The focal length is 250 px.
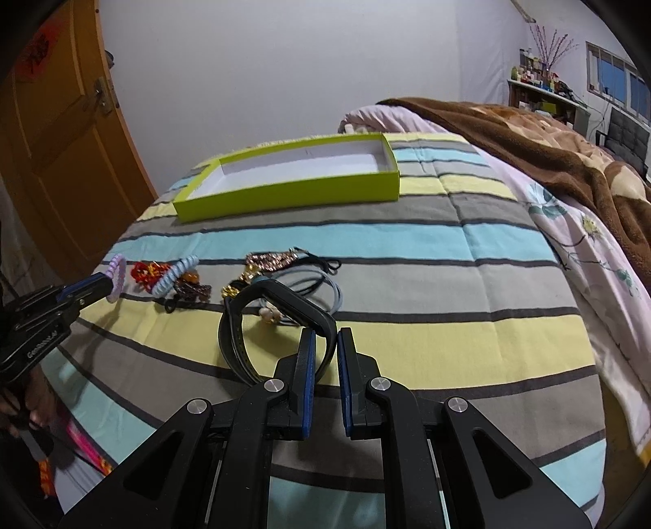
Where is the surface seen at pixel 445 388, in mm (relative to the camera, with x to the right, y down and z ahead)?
(68, 65, 118)

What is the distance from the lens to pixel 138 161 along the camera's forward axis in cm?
76.9

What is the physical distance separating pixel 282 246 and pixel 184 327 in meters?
0.113

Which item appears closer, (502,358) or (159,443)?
(159,443)

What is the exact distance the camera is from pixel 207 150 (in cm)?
115.1

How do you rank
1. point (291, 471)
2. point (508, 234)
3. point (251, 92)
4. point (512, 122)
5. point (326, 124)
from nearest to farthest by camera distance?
point (291, 471) < point (508, 234) < point (512, 122) < point (251, 92) < point (326, 124)

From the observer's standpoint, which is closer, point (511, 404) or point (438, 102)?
point (511, 404)

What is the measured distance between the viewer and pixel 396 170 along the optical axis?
9.07 inches

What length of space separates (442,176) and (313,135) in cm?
123.5

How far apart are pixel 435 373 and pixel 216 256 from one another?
0.216m

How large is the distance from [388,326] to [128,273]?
30.6 centimetres

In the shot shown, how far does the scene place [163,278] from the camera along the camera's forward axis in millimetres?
175

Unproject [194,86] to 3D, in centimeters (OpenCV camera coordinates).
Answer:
(-65.8, -95.2, 87.7)

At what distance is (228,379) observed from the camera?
5.60 inches

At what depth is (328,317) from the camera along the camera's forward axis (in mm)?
123

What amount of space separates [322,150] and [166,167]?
1.239 meters

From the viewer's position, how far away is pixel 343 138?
34.1 cm

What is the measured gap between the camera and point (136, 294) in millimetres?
215

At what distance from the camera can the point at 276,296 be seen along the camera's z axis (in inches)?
5.11

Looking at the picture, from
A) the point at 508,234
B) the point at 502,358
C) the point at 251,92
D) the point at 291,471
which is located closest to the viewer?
the point at 291,471

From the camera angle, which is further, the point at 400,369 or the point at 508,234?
the point at 508,234

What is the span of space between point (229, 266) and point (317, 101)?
132.8cm

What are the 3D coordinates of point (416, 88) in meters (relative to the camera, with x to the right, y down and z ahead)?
(0.601, -1.190, 1.210)
